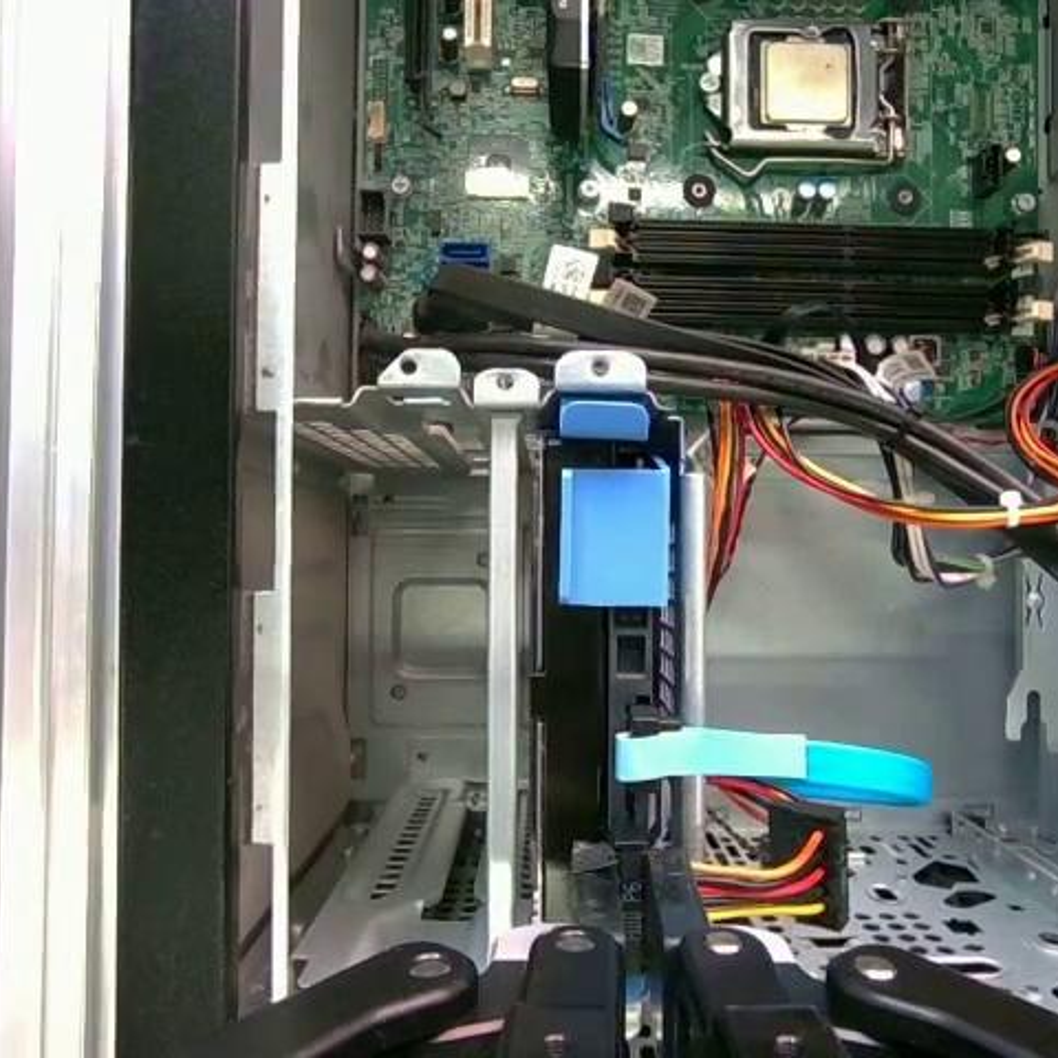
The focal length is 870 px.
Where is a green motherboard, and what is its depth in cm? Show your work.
Pixel: (435, 131)
Edge pixels: (364, 165), (1037, 165)
Span in the image = 1037 - 364 = 673 px
Actual span: about 24.4 cm
Distance from the camera = focal length * actual span / span in the image = 870 * 24.4 / 673 = 31.5 cm
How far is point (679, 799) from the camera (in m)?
0.176
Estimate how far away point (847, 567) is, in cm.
32.8
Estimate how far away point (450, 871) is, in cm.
22.8
